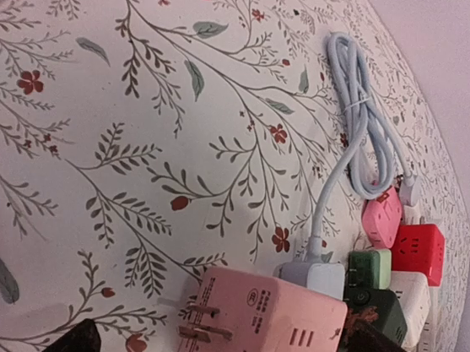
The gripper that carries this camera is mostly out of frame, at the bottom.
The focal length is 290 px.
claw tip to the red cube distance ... 0.260 meters
